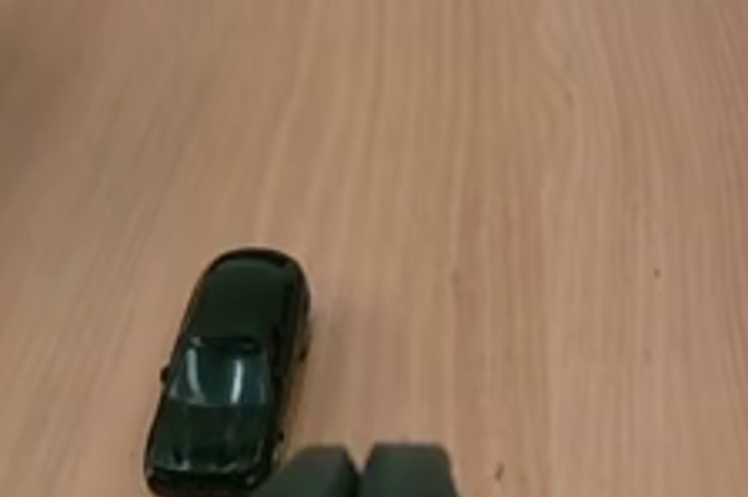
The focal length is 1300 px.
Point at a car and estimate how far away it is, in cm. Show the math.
Location: (232, 375)
Edges: (167, 362), (290, 392)
Size in pixels = sqrt((290 - 167)^2 + (392 - 362)^2) = 127 px
True size: about 2.8 cm
Depth = focal length * true size / size in pixels = 1300 * 2.8 / 127 = 28.7 cm
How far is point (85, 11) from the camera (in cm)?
43.9
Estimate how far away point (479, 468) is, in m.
0.281
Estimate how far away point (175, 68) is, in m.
0.412
